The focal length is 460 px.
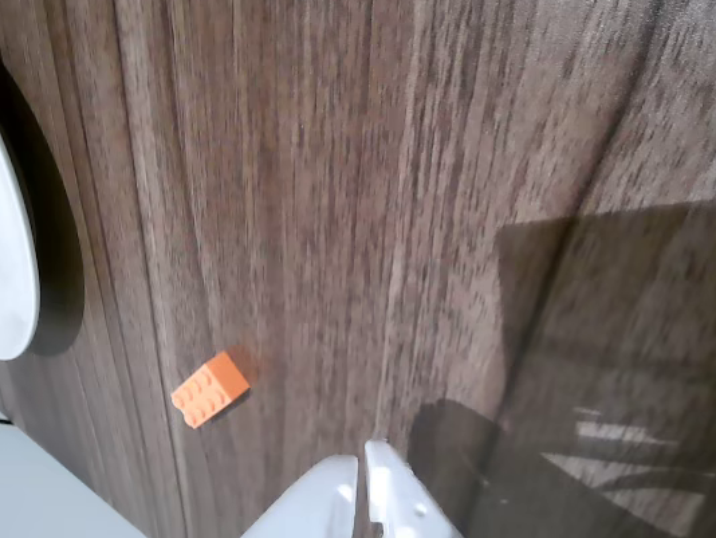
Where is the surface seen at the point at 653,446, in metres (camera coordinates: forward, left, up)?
(0.105, -0.062, -0.038)

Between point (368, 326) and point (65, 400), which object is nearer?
point (368, 326)

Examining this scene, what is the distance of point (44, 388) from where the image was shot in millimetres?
292

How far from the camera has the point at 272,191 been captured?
0.137 meters

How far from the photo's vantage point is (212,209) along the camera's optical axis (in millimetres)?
153

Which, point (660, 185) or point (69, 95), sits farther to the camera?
point (69, 95)

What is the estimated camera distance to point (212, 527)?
22.7 cm

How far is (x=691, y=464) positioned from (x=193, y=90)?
156 millimetres

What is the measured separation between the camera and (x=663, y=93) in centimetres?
8.6

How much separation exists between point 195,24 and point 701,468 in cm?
16.4

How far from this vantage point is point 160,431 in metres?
0.223

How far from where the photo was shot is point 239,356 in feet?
0.558

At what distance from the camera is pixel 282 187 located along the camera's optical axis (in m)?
0.135

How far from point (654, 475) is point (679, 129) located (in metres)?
0.072

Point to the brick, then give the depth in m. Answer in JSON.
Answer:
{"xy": [211, 389], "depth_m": 0.166}

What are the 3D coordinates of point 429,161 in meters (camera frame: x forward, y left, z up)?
(0.110, -0.016, 0.024)

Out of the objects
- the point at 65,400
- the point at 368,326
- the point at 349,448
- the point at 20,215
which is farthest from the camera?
the point at 65,400

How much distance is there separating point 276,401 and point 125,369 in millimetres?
103
